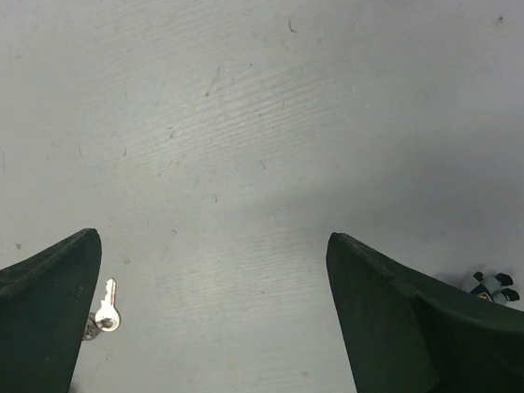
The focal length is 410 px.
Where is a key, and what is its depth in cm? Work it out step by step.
Location: (106, 316)
Edges: (107, 281), (107, 331)
Size in pixels = 331 - 281 = 50 px
Real size ~ 3.9 cm
Distance = focal length * real size / size in pixels = 410 * 3.9 / 50 = 32.0 cm
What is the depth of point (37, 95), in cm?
29.6
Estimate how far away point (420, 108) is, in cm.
23.4
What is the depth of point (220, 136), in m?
0.266
